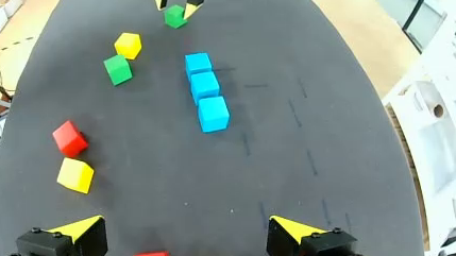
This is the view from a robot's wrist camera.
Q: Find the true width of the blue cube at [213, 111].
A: 0.034 m
